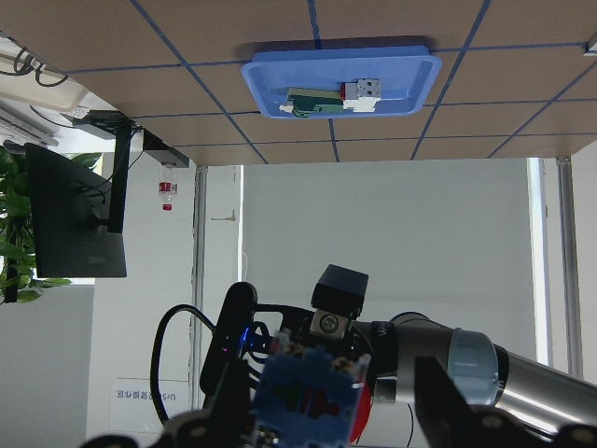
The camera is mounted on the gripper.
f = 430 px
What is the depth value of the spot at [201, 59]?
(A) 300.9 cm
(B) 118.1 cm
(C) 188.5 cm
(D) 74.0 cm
D
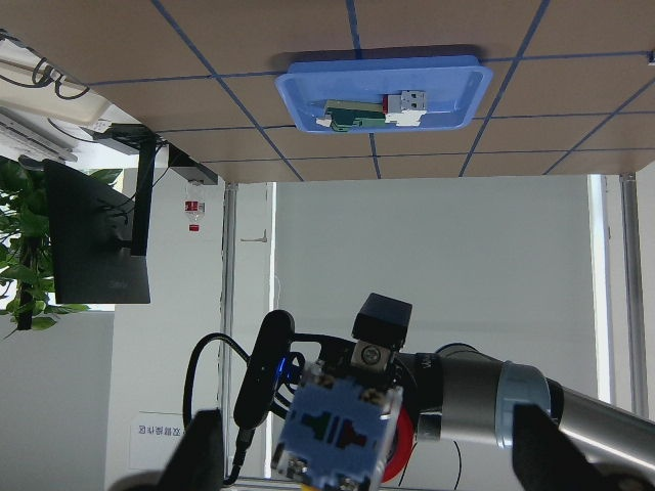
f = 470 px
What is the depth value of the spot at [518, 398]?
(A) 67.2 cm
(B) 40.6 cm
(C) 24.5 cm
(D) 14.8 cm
B
